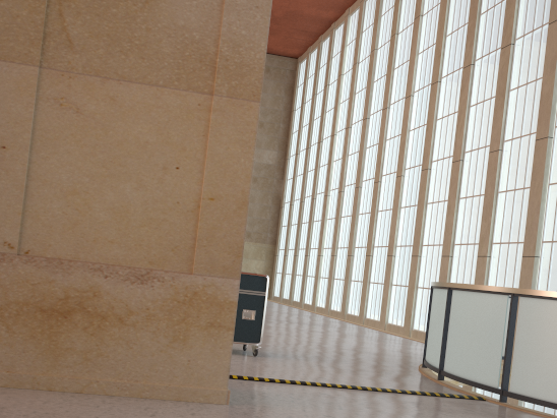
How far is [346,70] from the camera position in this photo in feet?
171

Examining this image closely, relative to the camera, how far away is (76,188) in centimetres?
1015

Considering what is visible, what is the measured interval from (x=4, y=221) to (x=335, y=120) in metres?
43.0

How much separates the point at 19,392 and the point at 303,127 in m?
52.9

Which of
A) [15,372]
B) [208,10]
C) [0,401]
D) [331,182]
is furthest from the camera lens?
[331,182]

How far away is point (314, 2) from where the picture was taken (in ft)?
172

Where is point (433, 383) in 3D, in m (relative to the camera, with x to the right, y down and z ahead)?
(2.66, 3.00, 15.20)

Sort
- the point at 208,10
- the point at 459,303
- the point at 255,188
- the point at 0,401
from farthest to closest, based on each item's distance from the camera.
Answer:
the point at 255,188, the point at 459,303, the point at 208,10, the point at 0,401

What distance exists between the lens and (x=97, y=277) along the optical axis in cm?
1012

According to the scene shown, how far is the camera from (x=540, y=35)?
27875 millimetres

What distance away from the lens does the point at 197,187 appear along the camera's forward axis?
1041 cm

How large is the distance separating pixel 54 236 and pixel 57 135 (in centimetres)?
111

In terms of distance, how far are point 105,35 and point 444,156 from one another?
84.1 feet

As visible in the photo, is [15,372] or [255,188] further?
[255,188]

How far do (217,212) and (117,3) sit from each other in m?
2.57

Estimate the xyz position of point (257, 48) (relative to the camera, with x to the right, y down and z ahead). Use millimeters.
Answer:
(-235, -1850, 10595)

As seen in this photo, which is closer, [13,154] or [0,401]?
[0,401]

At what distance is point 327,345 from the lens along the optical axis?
21.7 meters

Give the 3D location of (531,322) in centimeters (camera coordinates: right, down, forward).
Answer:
(372, 167, 1299)

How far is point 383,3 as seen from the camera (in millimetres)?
46025

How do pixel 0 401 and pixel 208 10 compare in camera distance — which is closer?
pixel 0 401

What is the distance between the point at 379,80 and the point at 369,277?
10.00 metres

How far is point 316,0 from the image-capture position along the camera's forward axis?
171ft
